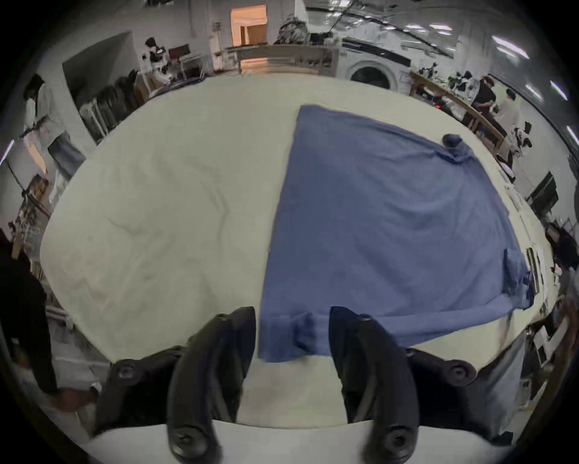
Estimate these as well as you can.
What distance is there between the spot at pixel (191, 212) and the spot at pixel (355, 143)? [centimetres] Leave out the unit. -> 29.0
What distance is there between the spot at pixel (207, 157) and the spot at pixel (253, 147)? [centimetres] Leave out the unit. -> 7.4
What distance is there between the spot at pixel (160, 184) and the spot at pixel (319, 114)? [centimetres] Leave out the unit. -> 34.0
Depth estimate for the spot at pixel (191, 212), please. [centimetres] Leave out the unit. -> 19.4
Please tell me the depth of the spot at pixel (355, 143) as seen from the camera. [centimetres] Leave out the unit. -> 27.0
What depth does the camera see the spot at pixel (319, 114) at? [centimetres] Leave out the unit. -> 31.9
